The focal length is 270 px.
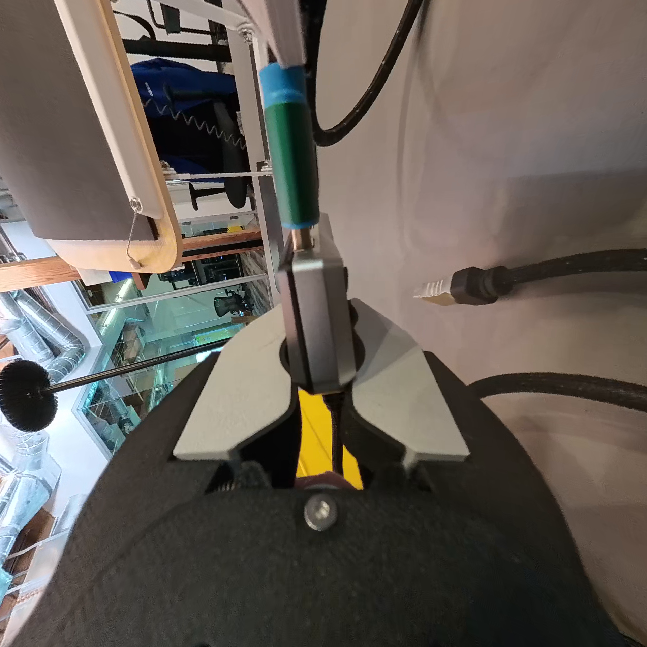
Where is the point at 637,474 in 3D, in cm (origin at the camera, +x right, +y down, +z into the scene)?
(12.2, 5.9, 10.5)

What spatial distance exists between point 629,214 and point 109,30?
0.356 meters

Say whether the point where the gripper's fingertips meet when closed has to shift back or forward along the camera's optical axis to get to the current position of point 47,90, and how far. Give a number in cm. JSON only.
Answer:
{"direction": "forward", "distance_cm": 11.0}

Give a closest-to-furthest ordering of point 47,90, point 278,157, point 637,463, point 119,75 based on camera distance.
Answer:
point 278,157, point 637,463, point 119,75, point 47,90

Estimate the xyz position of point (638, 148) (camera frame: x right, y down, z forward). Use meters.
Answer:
(0.098, -0.054, 0.084)

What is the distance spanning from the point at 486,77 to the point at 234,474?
0.581 ft

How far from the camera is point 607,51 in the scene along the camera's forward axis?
0.085 meters

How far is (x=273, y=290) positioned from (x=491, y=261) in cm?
58.9

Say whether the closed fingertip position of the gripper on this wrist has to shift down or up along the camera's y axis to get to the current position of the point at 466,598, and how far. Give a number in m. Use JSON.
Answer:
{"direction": "down", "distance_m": 0.051}

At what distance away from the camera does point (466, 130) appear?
13.1 centimetres

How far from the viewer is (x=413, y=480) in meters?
0.063

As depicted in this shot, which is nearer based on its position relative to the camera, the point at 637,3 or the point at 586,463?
the point at 637,3

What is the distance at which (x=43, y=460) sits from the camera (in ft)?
8.853

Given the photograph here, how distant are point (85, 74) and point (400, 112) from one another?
248 millimetres

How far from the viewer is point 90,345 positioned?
12.098 feet

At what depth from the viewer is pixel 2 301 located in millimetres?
2269

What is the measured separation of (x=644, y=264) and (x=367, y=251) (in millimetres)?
171

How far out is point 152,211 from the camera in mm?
269

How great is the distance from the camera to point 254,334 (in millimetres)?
101

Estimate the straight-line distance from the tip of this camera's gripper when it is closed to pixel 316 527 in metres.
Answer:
0.103

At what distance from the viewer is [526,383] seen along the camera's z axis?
0.114 metres

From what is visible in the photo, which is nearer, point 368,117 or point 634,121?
point 634,121

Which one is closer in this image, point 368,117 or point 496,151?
point 496,151

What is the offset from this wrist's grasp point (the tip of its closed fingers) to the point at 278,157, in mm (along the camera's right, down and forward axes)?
(-11, -28, -80)

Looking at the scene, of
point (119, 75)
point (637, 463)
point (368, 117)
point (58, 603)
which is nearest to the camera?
point (58, 603)

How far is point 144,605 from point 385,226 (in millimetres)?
217

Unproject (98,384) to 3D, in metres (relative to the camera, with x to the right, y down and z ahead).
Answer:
(-3.116, 0.846, 3.755)
